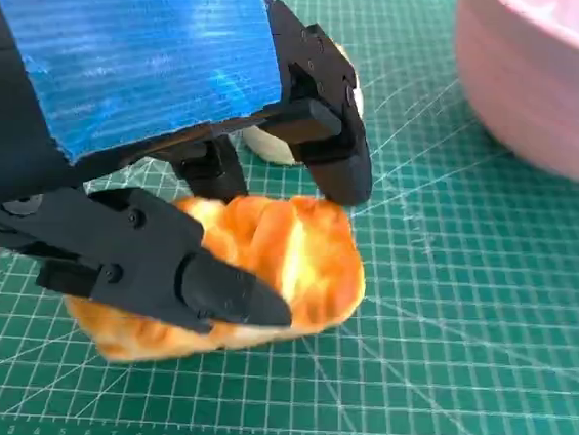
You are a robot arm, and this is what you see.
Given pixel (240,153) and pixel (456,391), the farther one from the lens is pixel (240,153).
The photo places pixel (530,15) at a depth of 15.8 cm.
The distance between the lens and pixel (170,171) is 22.6 cm.
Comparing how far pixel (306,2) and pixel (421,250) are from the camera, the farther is pixel (306,2).
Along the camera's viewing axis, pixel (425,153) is 24.4 cm out.
